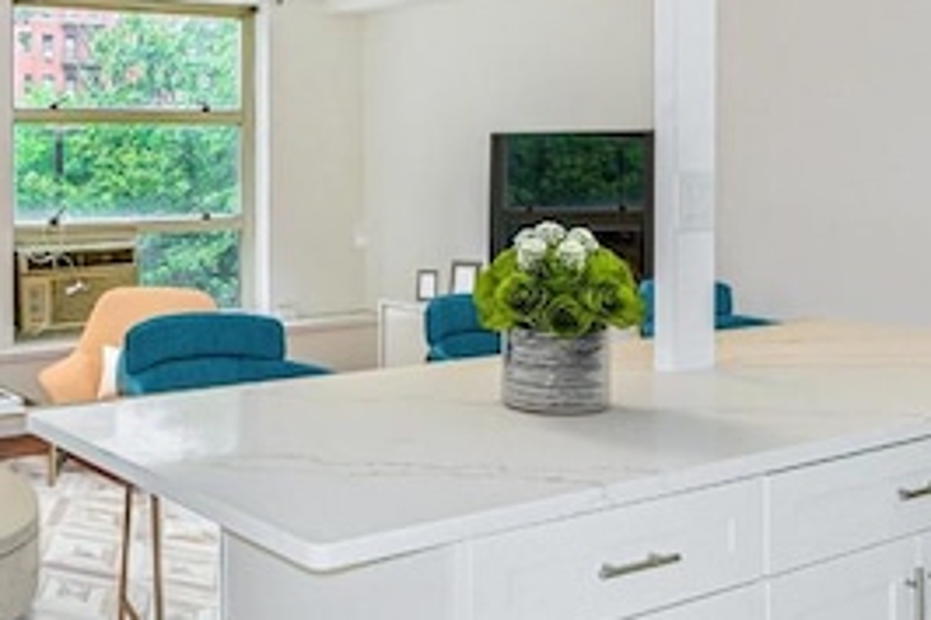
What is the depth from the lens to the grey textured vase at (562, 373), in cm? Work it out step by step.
Edges: (501, 373), (611, 373)
Real size across the line of sight ~ 20.5 cm
Size in pixels = 611 - 501 = 110 px
Focal length ~ 1280 px
Distance = focal length * real size / size in pixels = 1280 * 20.5 / 110 = 238.5 cm
